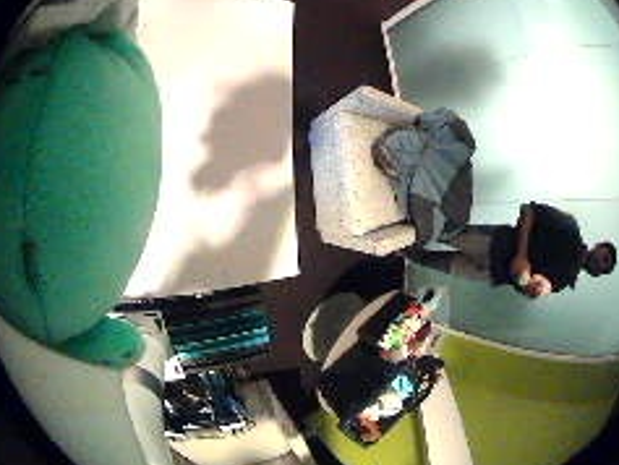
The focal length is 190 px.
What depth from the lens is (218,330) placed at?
0.410m

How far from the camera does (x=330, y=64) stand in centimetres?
128.3

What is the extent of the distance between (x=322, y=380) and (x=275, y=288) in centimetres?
60.8

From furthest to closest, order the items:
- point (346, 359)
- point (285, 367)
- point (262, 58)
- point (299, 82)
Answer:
point (285, 367) > point (299, 82) > point (346, 359) > point (262, 58)

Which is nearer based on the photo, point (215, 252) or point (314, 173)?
point (215, 252)

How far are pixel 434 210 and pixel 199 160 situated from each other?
3.654ft

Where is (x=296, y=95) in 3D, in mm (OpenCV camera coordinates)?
(-106, -959, 1178)

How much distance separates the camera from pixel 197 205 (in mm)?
337

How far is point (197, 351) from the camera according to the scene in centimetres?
38.8

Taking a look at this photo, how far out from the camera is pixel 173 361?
35.0 cm

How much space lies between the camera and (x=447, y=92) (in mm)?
1235

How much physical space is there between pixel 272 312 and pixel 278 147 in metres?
1.118

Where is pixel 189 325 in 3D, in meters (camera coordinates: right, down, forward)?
(-0.266, 0.211, 0.378)

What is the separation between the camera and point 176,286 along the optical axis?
0.329m

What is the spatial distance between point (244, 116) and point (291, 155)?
134mm

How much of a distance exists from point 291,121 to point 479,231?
1240 mm

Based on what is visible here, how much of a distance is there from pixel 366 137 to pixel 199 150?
869 millimetres

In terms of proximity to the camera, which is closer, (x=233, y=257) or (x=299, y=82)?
(x=233, y=257)

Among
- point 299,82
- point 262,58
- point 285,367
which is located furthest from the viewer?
point 285,367

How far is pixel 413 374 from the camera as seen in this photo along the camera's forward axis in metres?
0.774

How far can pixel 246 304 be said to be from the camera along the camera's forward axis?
0.443m

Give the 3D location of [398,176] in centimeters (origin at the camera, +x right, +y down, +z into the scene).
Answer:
(48.3, -29.9, 97.2)

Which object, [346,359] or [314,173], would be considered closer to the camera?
[346,359]
